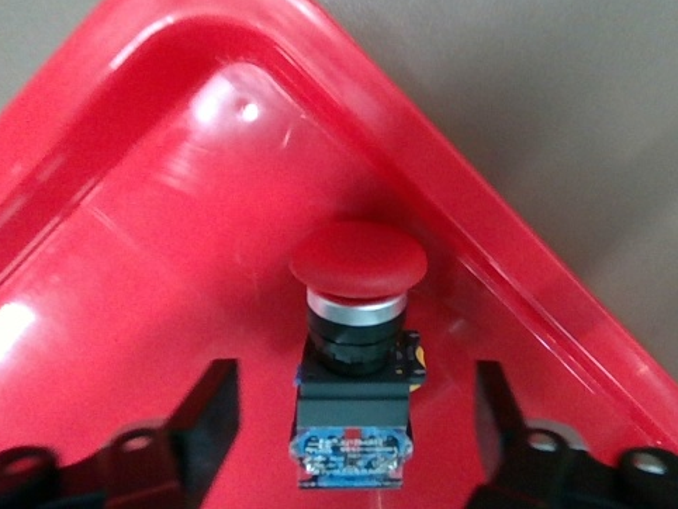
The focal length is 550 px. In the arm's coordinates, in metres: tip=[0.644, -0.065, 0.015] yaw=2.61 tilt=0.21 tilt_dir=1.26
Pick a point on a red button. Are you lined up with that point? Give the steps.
Red button: at (355, 356)
Spot straight below the gripper: (356, 383)
Offset right in the image: about 0.000 m
Offset up in the image: about 0.016 m
Image right, in the arm's axes = (cos(yaw), sin(yaw)) = (cos(2.61), sin(2.61)) = (-0.862, 0.507)
Image up, in the arm's axes = (-sin(yaw), cos(yaw)) = (-0.507, -0.862)
Move = offset right * image right + offset up * image up = 0.000 * (-0.862, 0.507) + 0.016 * (-0.507, -0.862) = (-0.008, -0.014) m
Target = tip + move = (0.644, -0.065) + (-0.008, -0.014) = (0.636, -0.079) m
Length of the move = sqrt((-0.008)^2 + (-0.014)^2) = 0.016 m
Lined up (within 0.02 m)? 0.016 < 0.02, so yes
